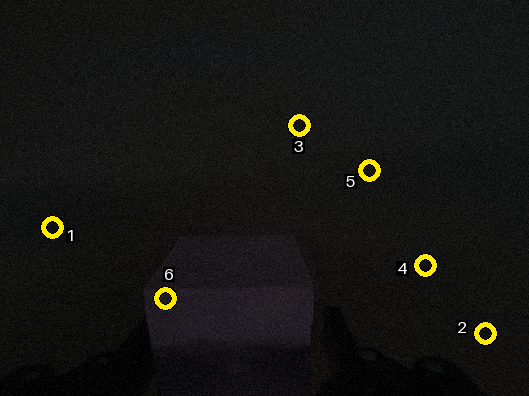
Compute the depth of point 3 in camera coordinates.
About 6.2 inches.
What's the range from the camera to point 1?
About 6.3 inches.
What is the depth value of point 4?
About 6.9 inches.
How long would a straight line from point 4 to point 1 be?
About 7.8 inches.
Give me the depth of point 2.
About 7.3 inches.
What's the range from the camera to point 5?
About 6.4 inches.
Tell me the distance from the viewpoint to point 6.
About 4.1 inches.
